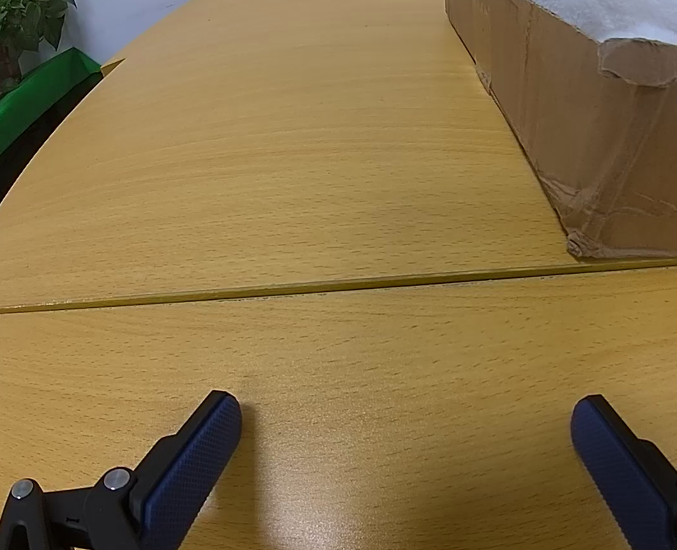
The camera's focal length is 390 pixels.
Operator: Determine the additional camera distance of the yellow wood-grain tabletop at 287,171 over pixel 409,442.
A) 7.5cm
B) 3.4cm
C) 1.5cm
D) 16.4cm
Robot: A)
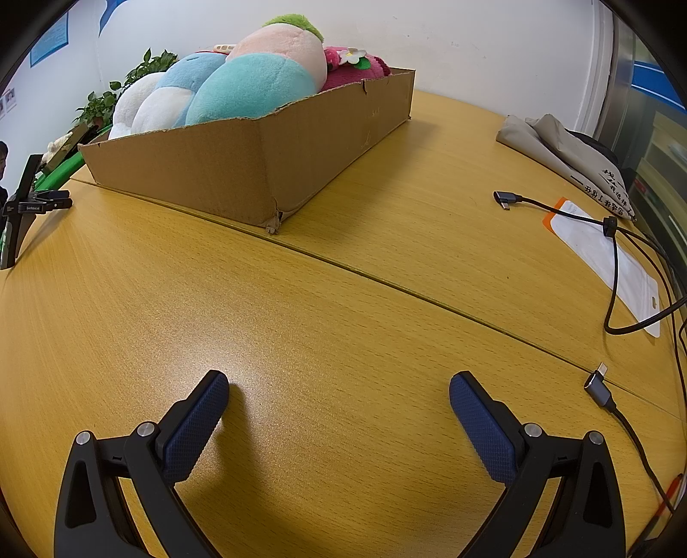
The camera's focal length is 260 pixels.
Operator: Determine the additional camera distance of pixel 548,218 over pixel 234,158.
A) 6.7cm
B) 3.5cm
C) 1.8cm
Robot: A)
